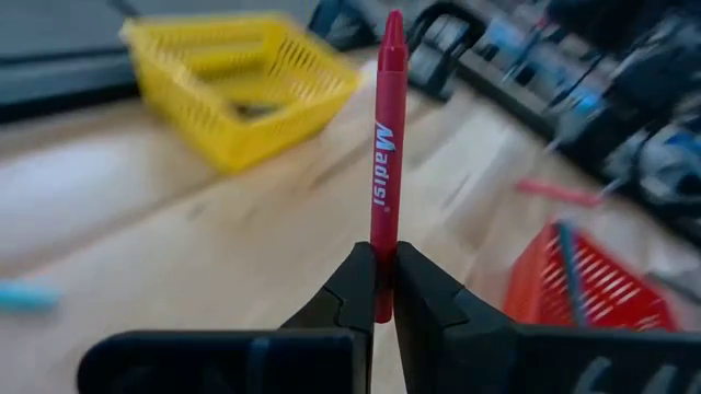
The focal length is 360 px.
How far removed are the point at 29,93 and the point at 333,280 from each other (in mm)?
243

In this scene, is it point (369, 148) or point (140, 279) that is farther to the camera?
point (369, 148)

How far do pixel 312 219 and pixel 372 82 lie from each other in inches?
10.52

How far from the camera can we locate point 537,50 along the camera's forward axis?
4.640ft

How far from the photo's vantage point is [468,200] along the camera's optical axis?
0.361 m

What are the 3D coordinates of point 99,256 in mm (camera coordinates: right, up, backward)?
(-129, -29, -178)

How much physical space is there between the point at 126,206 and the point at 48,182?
0.041 metres

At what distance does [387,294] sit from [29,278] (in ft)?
0.559

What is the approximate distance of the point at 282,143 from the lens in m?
0.281

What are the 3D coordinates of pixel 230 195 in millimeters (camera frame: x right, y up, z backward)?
(-83, 3, -239)

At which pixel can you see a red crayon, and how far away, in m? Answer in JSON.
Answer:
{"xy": [385, 153], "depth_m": 0.091}

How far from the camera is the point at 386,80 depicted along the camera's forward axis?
0.087 meters

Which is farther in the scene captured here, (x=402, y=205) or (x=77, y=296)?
(x=402, y=205)

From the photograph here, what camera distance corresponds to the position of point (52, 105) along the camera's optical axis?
0.218 m

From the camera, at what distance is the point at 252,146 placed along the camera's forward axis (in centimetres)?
24.3

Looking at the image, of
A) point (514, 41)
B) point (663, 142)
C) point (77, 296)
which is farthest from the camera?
point (514, 41)

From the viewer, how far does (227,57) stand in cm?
30.8

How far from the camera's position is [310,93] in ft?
1.111
